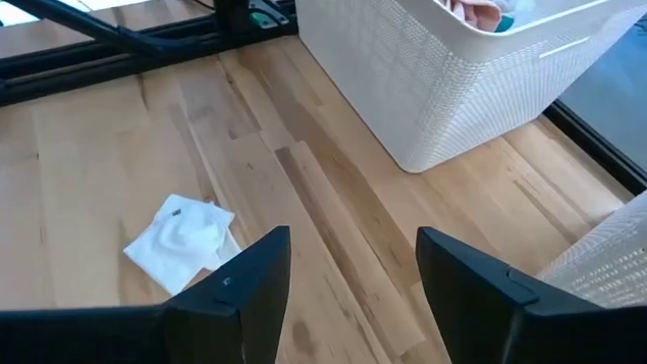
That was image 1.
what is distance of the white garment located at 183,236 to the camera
35 centimetres
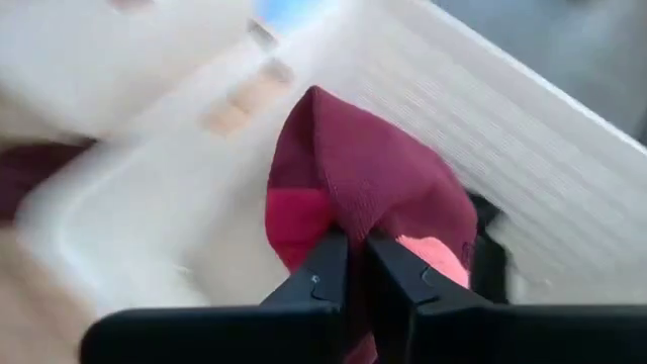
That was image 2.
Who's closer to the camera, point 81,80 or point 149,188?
point 149,188
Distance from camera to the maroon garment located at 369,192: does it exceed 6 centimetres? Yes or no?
yes
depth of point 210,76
21 centimetres
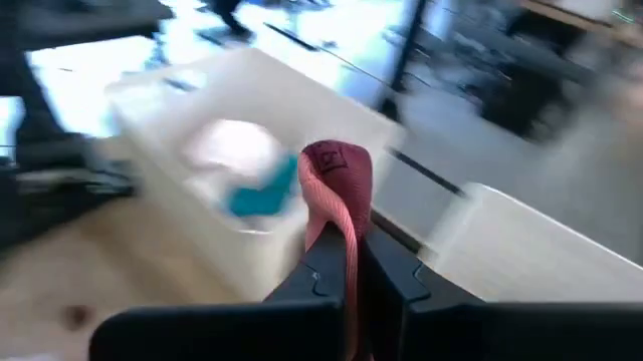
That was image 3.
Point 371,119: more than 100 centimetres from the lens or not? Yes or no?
no
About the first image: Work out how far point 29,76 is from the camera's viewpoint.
47 centimetres
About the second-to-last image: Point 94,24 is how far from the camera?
27 centimetres
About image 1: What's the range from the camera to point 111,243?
36 centimetres
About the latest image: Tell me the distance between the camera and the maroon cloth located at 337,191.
10 centimetres
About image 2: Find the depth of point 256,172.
36 centimetres
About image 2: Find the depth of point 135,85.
35 centimetres
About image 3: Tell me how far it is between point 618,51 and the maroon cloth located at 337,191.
326 centimetres
